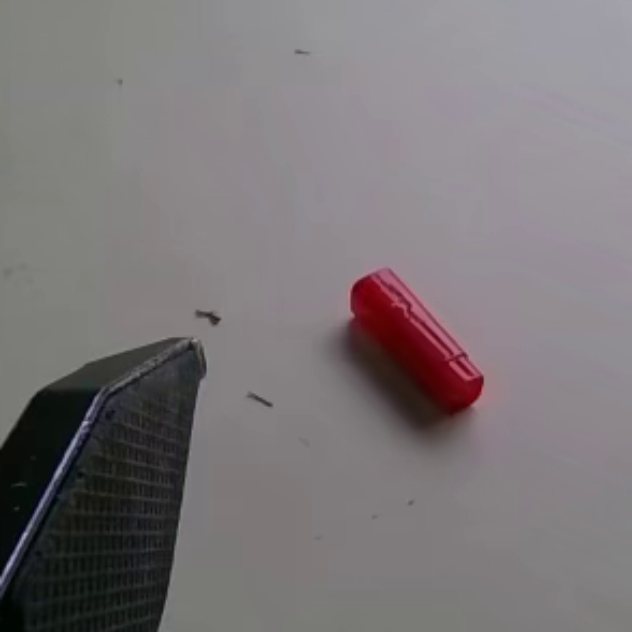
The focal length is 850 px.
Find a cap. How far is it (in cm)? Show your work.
Location: (415, 340)
Edges: (356, 282), (474, 400)
Apparent size = √((474 - 356)² + (400 - 282)²) = 167 px
Actual size ≈ 3.5 cm
Depth = focal length · actual size / apparent size = 850 · 3.5 / 167 = 17.8 cm
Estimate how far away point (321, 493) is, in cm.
15.2
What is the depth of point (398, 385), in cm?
16.9
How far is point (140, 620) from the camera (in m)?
0.079
